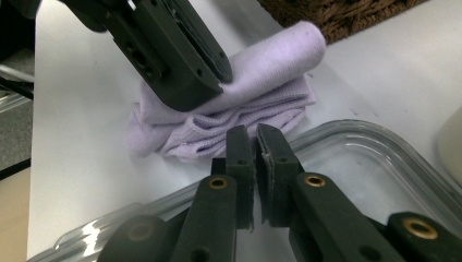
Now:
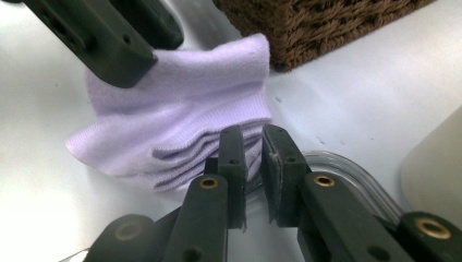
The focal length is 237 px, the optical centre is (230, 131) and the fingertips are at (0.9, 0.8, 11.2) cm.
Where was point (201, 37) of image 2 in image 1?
[232, 19]
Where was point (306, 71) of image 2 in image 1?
[337, 49]
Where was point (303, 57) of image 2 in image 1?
[335, 35]
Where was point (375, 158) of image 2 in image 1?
[410, 128]
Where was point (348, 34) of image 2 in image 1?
[379, 13]
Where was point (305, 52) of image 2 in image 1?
[337, 30]
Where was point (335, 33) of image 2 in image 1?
[367, 11]
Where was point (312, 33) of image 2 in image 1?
[345, 9]
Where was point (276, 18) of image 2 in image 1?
out of view
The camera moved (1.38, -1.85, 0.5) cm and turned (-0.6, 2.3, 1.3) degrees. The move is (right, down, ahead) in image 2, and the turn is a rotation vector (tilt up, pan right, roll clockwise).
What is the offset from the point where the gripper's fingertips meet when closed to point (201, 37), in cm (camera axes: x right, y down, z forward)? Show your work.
In image 1: (232, 19)
Lens distortion: small
Without the rotation = (232, 19) rotated by (0.6, -2.3, -1.3) degrees = (220, 16)
Shift in y = 16 − 37 = -21 px
Pixels from centre = 16 − 131 = -115 px
Depth = (focal length × move down − pixels from centre × move ahead) ÷ shift = (237 × (-1.85) − (-115) × 0.5) ÷ (-21) = (-438.45 − (-57.5)) ÷ (-21) = -380.95 ÷ (-21) = 18.1 cm
Right of the camera = (x − centre x) × depth ÷ focal length = (201 − 230) × 18.1 ÷ 237 = -2.2 cm
Down from the camera = (y − centre y) × depth ÷ focal length = (37 − 131) × 18.1 ÷ 237 = -7.2 cm
From the fingertips = (right, down, depth) − fingertips = (-2.2, -7.2, 18.1) − (0.9, 0.8, 11.2) = (-3.1, -8.0, 6.9) cm
Between the fingers? no
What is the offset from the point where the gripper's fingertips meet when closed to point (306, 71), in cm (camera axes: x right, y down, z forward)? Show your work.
In image 1: (337, 49)
Lens distortion: small
Without the rotation = (337, 49) rotated by (0.6, -2.3, -1.3) degrees = (324, 45)
Shift in y = 45 − 71 = -26 px
Pixels from centre = 45 − 131 = -86 px
Depth = (focal length × move down − pixels from centre × move ahead) ÷ shift = (237 × (-1.85) − (-86) × 0.5) ÷ (-26) = (-438.45 − (-43)) ÷ (-26) = -395.45 ÷ (-26) = 15.2 cm
Right of the camera = (x − centre x) × depth ÷ focal length = (306 − 230) × 15.2 ÷ 237 = 4.9 cm
Down from the camera = (y − centre y) × depth ÷ focal length = (71 − 131) × 15.2 ÷ 237 = -3.8 cm
From the fingertips = (right, down, depth) − fingertips = (4.9, -3.8, 15.2) − (0.9, 0.8, 11.2) = (4.0, -4.6, 4.0) cm
Between the fingers? no
